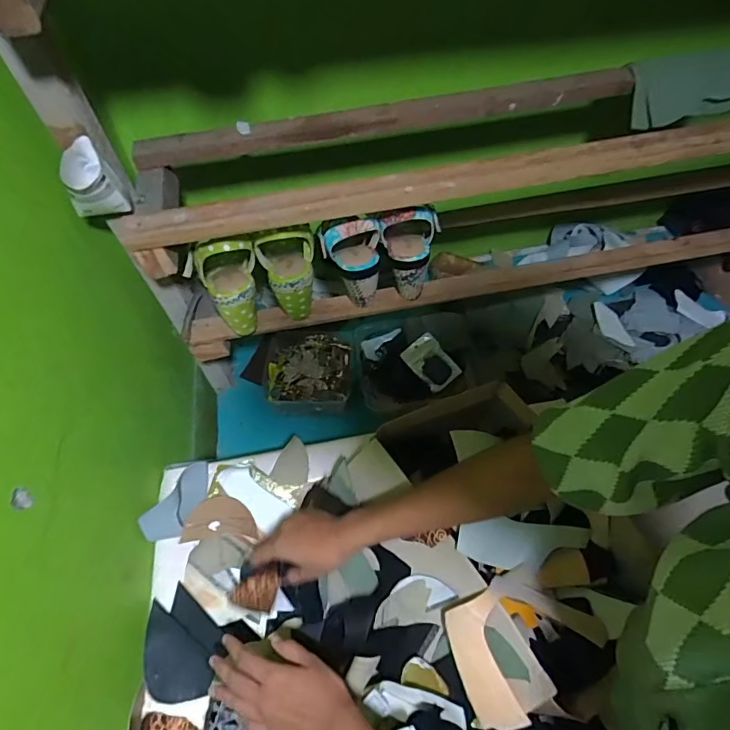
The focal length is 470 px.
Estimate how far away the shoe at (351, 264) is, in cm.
67.2
